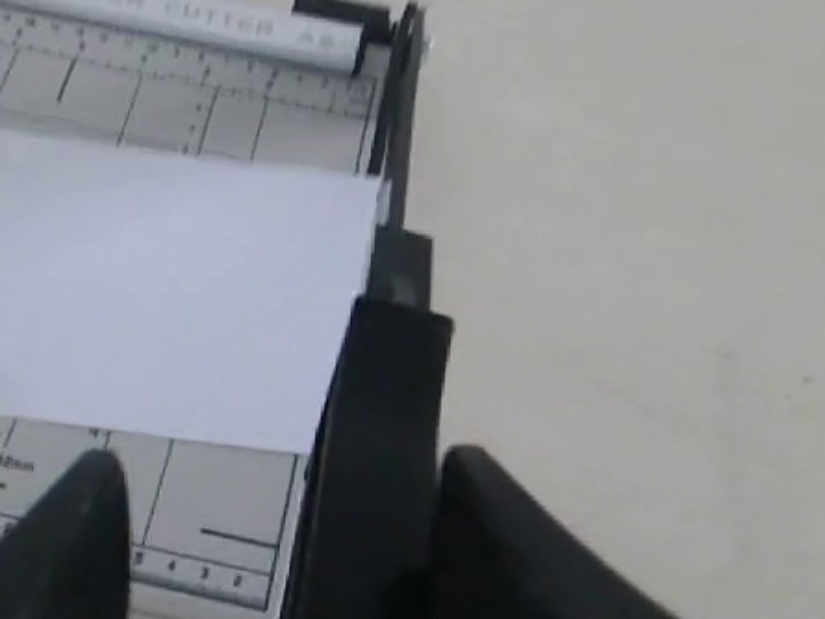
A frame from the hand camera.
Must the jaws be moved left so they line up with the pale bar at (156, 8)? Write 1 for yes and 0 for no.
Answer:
1
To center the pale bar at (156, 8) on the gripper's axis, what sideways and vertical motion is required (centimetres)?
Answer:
4.9 left; 4.0 up
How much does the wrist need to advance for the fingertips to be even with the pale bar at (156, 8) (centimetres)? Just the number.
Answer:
29.8
